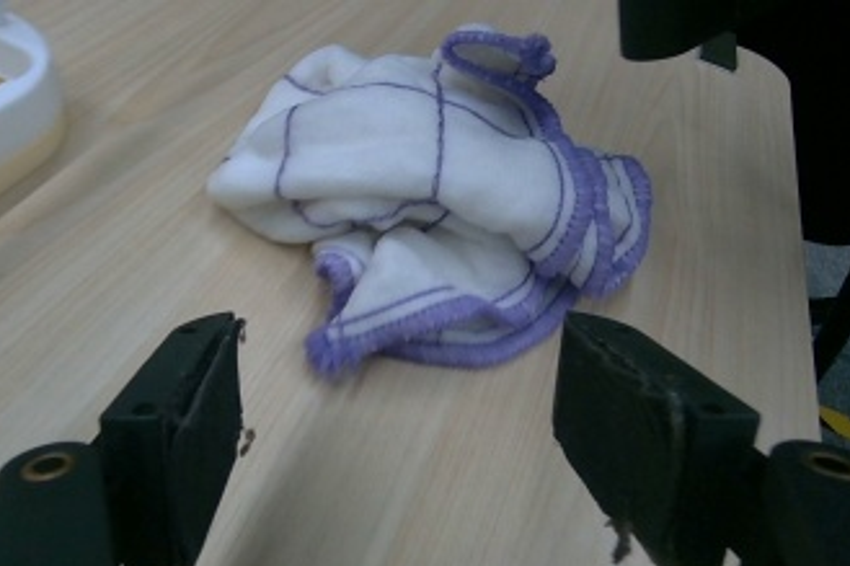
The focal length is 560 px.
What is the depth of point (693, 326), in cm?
19.1
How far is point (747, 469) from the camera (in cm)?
6.6
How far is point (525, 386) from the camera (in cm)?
16.5
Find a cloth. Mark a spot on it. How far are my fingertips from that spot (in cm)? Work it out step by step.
Where the fingertips would meet: pixel (402, 347), depth ≈ 11.4 cm
Cloth: pixel (404, 161), depth ≈ 15.2 cm
Ahead = object depth − fingertip depth = 15.2 − 11.4 = 3.8 cm
Right of the fingertips ≈ 0.4 cm
Down from the fingertips ≈ -4.8 cm
Straight-line distance = √(ahead² + right² + down²) = √(3.8² + 0.4² + (-4.8)²) = 6.1 cm
